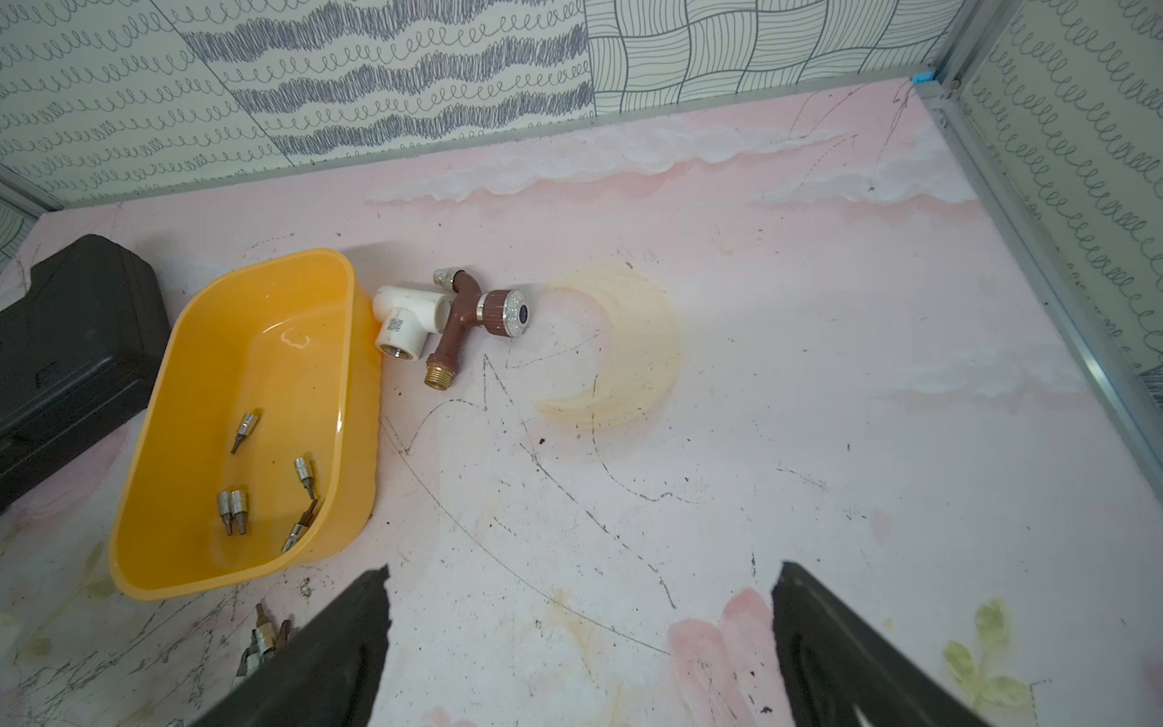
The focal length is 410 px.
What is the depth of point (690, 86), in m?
0.474
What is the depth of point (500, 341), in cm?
36.9
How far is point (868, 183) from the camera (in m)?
0.381
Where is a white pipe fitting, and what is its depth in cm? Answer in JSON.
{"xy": [414, 311], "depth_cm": 35.6}
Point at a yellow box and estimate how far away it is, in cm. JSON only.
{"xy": [272, 341], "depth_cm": 40.2}
